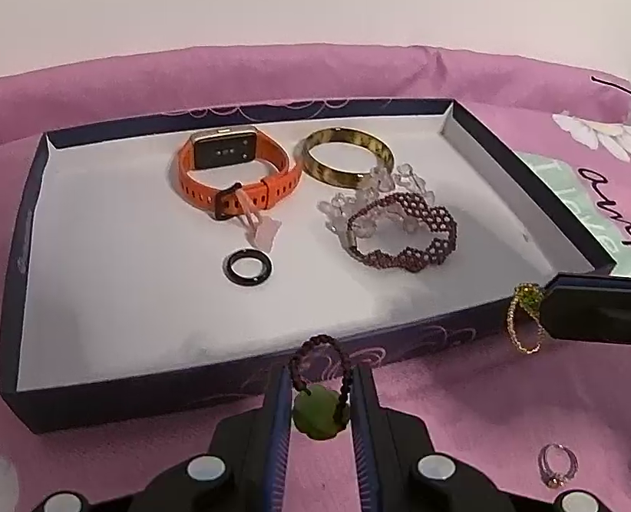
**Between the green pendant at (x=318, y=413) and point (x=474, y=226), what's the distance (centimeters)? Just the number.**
19.6

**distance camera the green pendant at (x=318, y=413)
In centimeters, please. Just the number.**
12.0

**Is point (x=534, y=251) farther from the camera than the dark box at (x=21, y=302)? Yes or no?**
Yes

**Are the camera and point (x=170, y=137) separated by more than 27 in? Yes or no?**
No

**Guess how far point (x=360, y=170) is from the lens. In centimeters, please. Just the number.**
30.4

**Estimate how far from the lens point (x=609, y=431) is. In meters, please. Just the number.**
0.182

